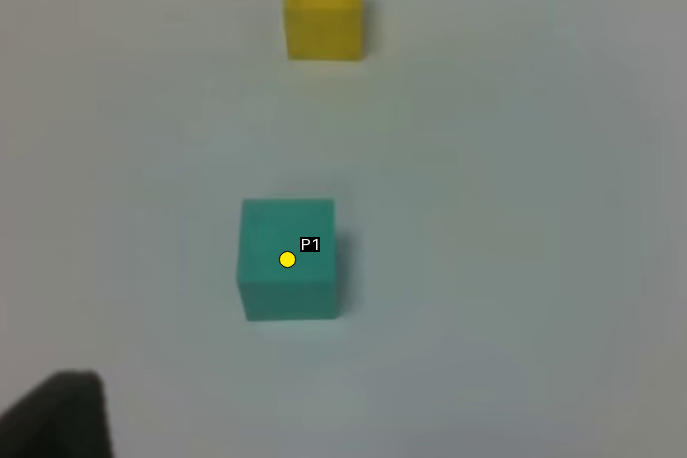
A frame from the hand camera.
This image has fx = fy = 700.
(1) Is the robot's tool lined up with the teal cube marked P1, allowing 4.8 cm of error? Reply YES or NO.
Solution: NO
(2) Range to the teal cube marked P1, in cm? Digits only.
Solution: 33.1
